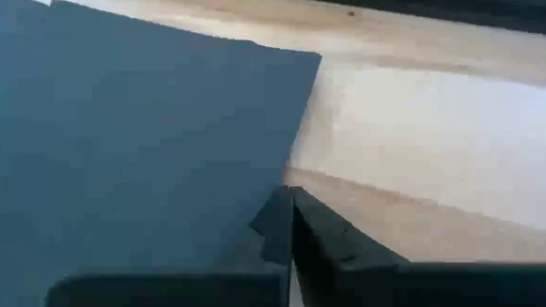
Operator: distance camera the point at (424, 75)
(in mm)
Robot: 138 millimeters
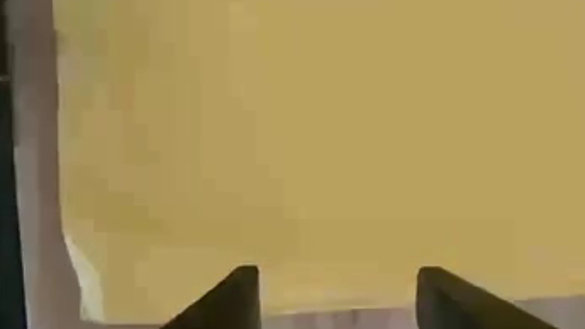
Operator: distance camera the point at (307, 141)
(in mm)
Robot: 194 millimeters
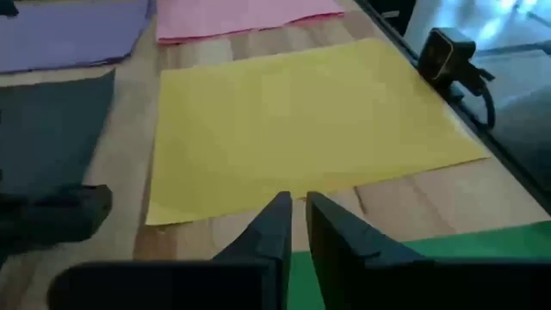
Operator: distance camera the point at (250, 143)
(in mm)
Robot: 279 millimeters
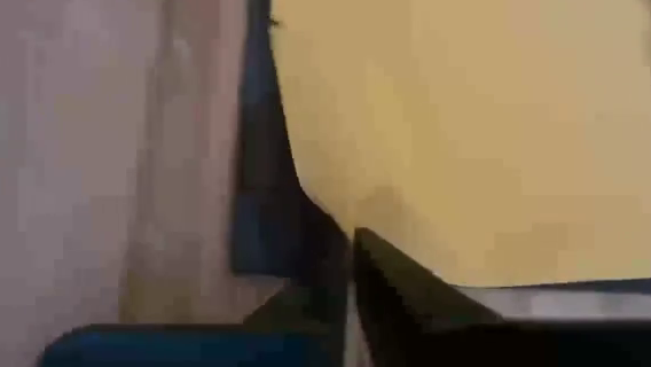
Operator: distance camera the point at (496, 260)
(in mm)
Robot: 140 millimeters
